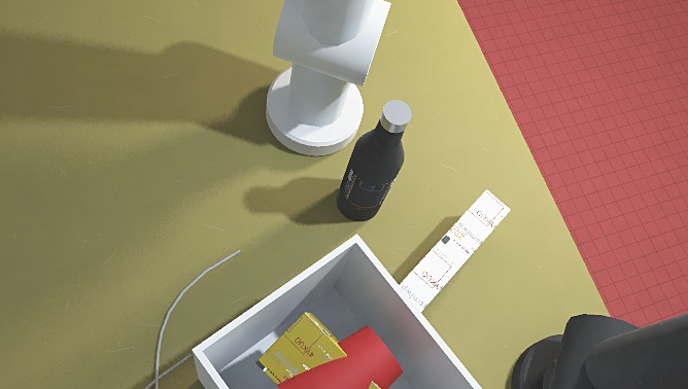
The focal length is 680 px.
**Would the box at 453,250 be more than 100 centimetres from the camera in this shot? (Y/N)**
N

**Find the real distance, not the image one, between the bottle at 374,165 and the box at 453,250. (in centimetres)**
14.6 centimetres

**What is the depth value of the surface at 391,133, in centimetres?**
71.2 centimetres

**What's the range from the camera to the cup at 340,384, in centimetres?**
64.3 centimetres

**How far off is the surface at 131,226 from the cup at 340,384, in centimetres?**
35.8 centimetres

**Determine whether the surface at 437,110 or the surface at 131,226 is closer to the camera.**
the surface at 131,226

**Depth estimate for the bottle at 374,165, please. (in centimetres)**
76.0 centimetres

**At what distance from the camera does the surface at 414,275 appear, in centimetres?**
78.3 centimetres

